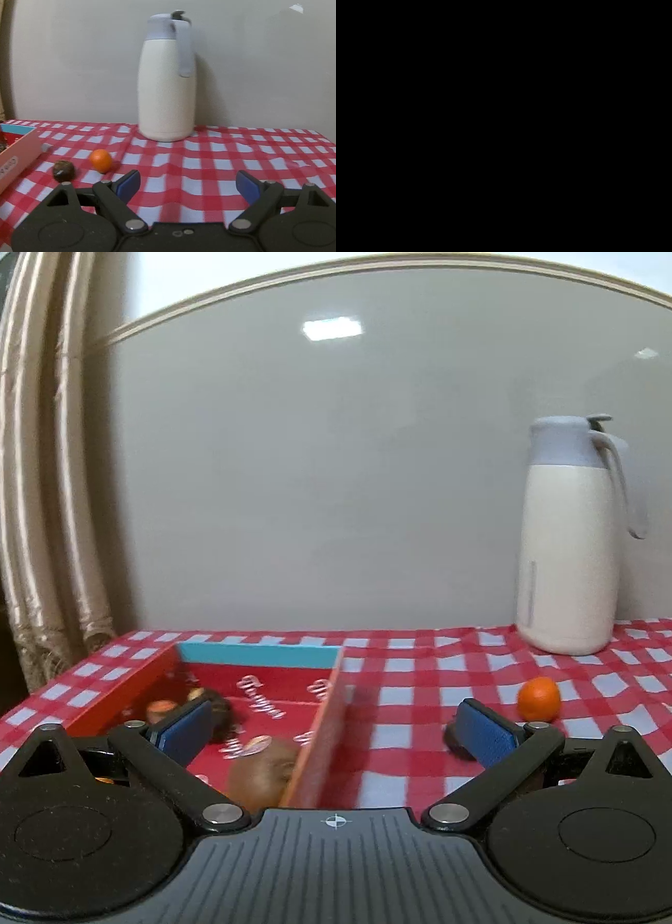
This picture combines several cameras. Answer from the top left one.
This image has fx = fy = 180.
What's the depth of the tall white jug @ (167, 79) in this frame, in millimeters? 335 mm
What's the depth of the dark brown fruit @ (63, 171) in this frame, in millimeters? 225 mm
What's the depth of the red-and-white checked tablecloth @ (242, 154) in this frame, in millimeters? 348 mm
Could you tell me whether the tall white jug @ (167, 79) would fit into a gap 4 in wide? no
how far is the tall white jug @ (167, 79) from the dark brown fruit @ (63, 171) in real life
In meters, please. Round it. 0.25 m
